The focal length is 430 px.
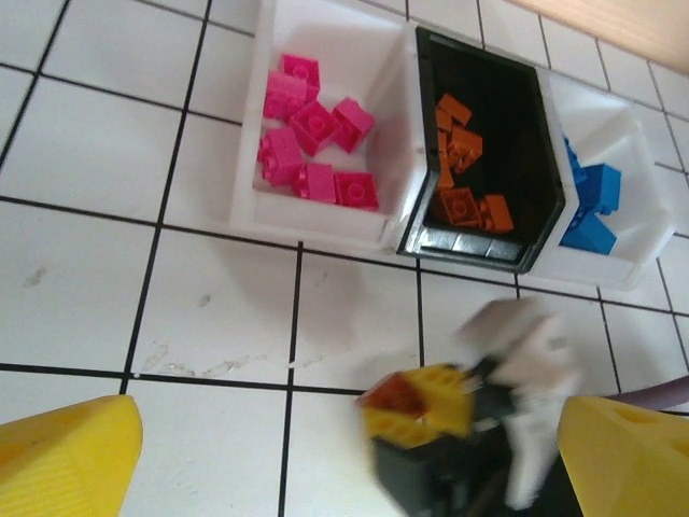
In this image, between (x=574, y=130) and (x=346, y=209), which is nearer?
(x=346, y=209)

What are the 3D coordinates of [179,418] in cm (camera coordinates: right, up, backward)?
(-9.7, -9.4, -25.2)

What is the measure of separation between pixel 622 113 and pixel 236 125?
36.5 centimetres

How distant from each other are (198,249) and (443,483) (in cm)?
20.7

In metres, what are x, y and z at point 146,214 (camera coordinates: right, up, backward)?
(-0.134, 0.031, -0.289)

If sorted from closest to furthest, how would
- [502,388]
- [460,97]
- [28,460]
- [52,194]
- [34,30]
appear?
[28,460] < [502,388] < [52,194] < [34,30] < [460,97]

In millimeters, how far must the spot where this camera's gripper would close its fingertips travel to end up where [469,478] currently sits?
136

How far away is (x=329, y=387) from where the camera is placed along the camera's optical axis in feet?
0.951

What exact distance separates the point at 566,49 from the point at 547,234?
368 mm

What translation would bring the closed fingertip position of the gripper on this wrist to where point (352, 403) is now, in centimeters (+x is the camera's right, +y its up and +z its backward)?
(0.5, -6.3, -19.8)

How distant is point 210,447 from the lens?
0.252 m

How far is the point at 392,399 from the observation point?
0.867 feet

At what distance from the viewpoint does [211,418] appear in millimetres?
258

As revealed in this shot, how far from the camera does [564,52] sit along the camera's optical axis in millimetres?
551

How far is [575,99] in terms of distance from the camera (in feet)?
1.307

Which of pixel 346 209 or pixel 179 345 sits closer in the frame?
pixel 179 345

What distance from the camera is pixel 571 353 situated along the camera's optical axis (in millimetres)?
373

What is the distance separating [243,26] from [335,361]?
0.304 metres

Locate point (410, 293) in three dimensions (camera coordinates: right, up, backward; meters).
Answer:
(0.054, -0.026, -0.339)

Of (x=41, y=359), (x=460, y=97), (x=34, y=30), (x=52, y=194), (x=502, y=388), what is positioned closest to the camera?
(x=502, y=388)

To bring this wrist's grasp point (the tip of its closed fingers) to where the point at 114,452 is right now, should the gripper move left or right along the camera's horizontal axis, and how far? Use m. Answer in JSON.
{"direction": "left", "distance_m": 0.047}

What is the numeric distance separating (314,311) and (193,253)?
0.306 ft

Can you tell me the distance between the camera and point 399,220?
0.299 meters

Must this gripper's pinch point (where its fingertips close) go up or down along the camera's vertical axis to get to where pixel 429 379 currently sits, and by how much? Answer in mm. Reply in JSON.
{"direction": "down", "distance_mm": 41}

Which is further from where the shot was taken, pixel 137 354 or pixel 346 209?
pixel 346 209

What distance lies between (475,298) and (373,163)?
0.142 m

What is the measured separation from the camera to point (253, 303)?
11.54 inches
